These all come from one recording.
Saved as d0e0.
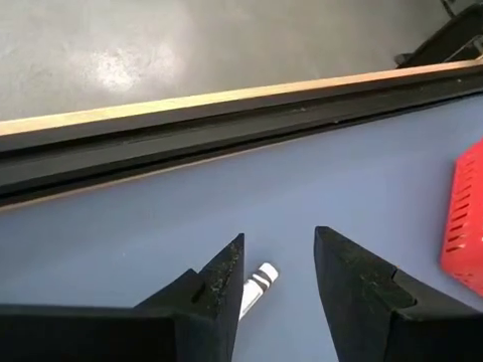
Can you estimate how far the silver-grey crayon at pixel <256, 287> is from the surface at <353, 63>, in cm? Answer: The real-world distance between the surface at <353, 63> and the silver-grey crayon at pixel <256, 287> is approximately 167 cm.
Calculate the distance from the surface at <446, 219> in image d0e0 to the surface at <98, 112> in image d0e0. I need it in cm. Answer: The Euclidean distance from the surface at <446, 219> in image d0e0 to the surface at <98, 112> in image d0e0 measures 21 cm.
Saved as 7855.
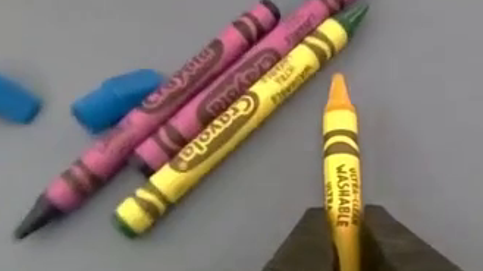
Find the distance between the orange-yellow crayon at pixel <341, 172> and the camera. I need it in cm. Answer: The picture puts the orange-yellow crayon at pixel <341, 172> at a depth of 11 cm.
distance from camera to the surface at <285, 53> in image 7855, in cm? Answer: The surface at <285, 53> in image 7855 appears at a camera distance of 13 cm.
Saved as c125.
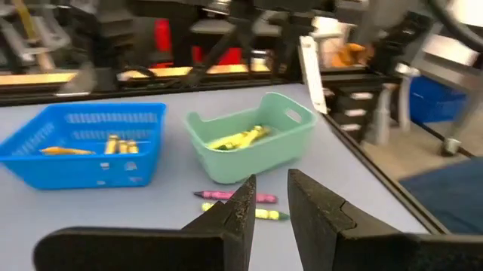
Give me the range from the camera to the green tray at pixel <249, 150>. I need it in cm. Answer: The distance from the camera to the green tray at pixel <249, 150> is 26 cm.
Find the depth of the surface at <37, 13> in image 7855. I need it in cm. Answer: The range from the camera to the surface at <37, 13> in image 7855 is 16 cm.
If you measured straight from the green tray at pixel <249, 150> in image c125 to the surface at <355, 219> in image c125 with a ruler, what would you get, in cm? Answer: The real-world distance between the green tray at pixel <249, 150> in image c125 and the surface at <355, 219> in image c125 is approximately 20 cm.
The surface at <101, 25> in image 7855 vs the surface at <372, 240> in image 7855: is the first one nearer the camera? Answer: No.
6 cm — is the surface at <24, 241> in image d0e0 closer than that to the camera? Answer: No.
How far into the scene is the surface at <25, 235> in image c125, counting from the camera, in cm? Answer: The camera sees the surface at <25, 235> in image c125 at a depth of 23 cm.
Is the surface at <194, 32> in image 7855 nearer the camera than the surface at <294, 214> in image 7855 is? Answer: No.
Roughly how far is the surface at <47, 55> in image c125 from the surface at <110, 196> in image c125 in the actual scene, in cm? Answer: Measured in 3D, the distance from the surface at <47, 55> in image c125 to the surface at <110, 196> in image c125 is 261 cm.
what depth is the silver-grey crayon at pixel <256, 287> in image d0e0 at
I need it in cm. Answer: Looking through the camera, the silver-grey crayon at pixel <256, 287> in image d0e0 is about 14 cm away.
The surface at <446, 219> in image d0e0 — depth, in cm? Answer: As far as I can tell, the surface at <446, 219> in image d0e0 is 20 cm from the camera.
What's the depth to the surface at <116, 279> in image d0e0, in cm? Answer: Along the camera's viewing axis, the surface at <116, 279> in image d0e0 is 13 cm out.
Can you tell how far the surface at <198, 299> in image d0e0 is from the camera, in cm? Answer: The z-distance from the camera to the surface at <198, 299> in image d0e0 is 6 cm.
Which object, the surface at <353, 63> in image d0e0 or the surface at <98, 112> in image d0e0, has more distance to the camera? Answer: Of the pair the surface at <353, 63> in image d0e0 and the surface at <98, 112> in image d0e0, the one farther out is the surface at <353, 63> in image d0e0.
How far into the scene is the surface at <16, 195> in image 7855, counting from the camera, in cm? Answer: Along the camera's viewing axis, the surface at <16, 195> in image 7855 is 14 cm out.
